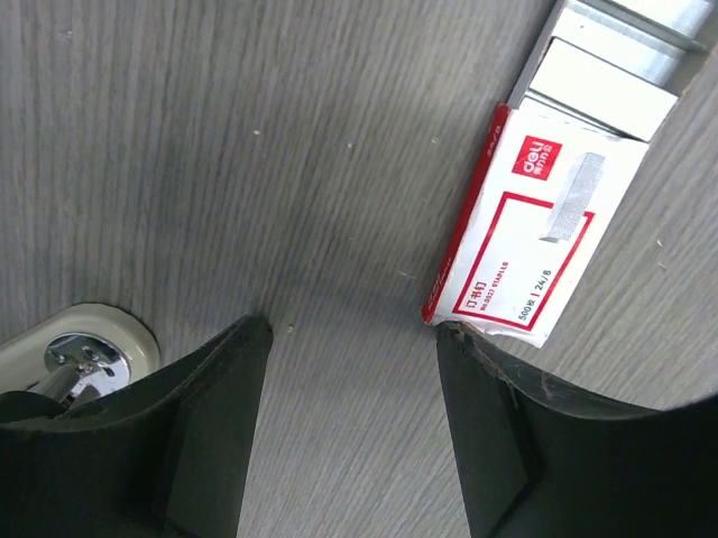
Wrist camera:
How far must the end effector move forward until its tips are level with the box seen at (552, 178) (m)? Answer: 0.01 meters
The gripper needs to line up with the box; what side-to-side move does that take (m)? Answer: 0.05 meters to the right
